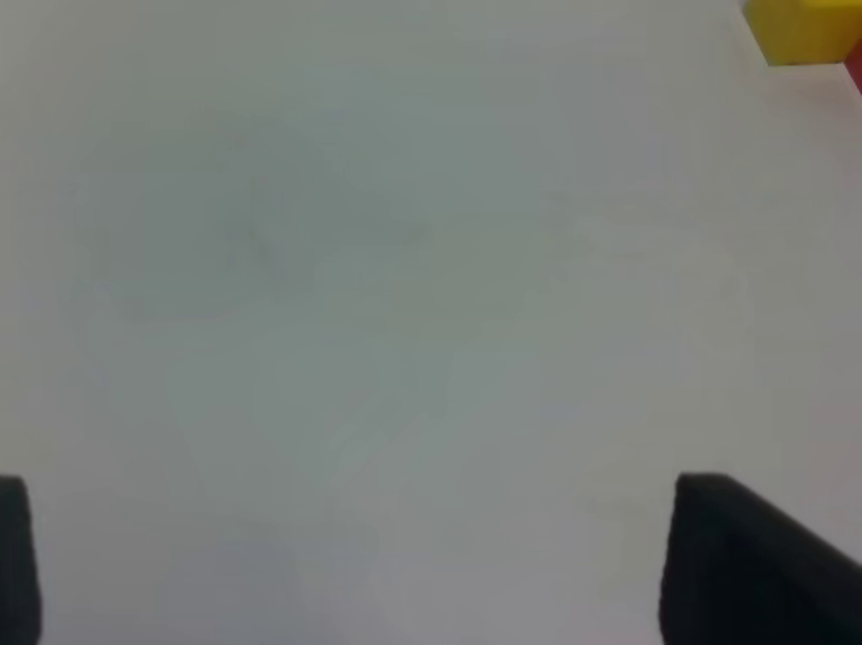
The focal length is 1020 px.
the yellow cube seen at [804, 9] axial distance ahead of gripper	36.9 cm.
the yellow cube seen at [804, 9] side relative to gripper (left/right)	Right.
